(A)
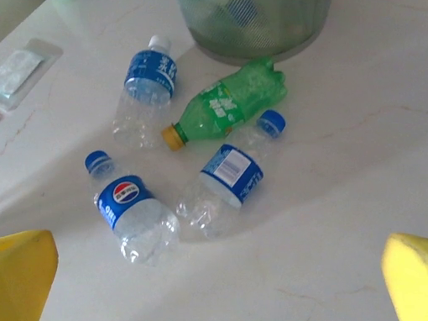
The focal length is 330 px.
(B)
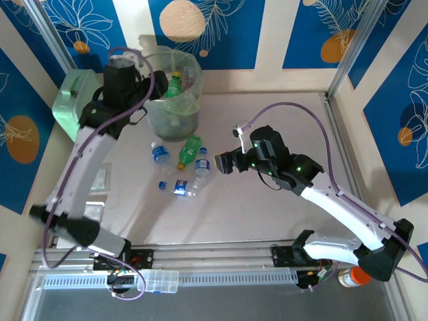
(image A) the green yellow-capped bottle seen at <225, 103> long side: 15.8cm.
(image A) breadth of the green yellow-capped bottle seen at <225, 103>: 5.5cm.
